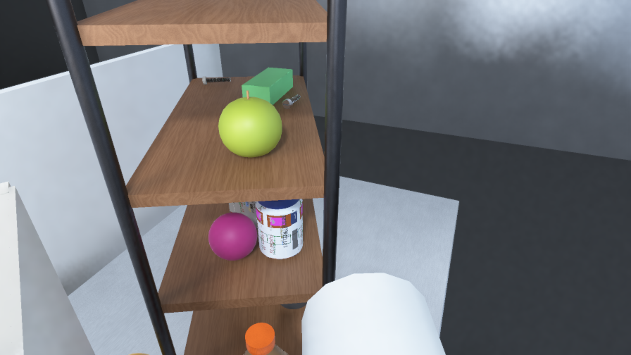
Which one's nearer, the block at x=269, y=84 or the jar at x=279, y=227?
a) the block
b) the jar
b) the jar

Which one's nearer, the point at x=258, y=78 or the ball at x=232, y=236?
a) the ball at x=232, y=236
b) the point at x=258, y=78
a) the ball at x=232, y=236

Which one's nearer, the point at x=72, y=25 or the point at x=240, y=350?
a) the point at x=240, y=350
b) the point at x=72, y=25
b) the point at x=72, y=25

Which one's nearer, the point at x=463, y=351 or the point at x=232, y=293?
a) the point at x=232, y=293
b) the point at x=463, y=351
a) the point at x=232, y=293

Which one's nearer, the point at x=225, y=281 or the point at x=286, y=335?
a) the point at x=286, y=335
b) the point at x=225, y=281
b) the point at x=225, y=281

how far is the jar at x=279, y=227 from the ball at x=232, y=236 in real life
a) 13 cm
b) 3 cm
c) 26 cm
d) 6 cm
d) 6 cm

